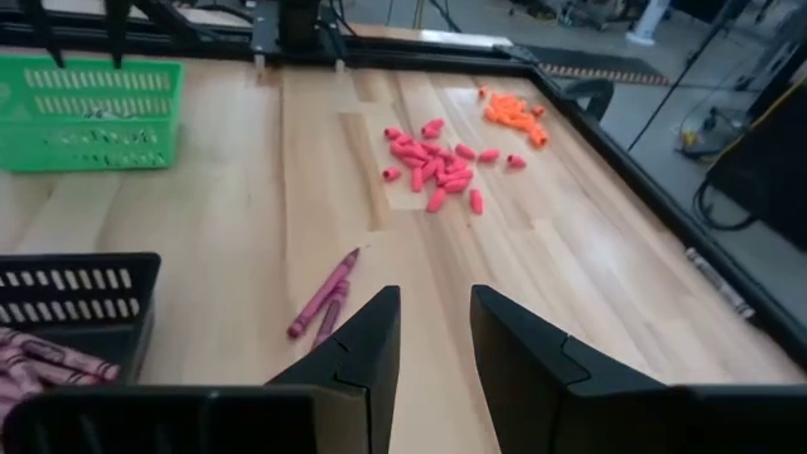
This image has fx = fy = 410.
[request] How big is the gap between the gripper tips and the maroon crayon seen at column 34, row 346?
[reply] Roughly 0.253 metres.
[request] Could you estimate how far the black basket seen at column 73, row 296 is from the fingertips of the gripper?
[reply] That's about 0.242 metres.
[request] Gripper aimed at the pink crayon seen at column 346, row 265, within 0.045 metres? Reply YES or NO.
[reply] NO
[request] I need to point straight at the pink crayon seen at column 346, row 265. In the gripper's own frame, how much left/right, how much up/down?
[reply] The in-plane displacement from the gripper axis to the pink crayon seen at column 346, row 265 amounts to 0.053 metres left and 0.081 metres down.
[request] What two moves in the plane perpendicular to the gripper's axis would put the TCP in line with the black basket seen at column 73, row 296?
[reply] It's 0.204 metres left and 0.066 metres down in the gripper's frame.
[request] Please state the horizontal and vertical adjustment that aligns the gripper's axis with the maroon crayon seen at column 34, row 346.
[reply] You'd move 0.218 metres left and 0.087 metres down.
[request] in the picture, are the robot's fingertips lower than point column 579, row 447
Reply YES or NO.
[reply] NO.
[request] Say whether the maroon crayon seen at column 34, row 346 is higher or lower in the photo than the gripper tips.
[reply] In the photo, the maroon crayon seen at column 34, row 346 appears lower than the gripper tips.
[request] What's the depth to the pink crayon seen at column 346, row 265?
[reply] Around 0.315 metres.
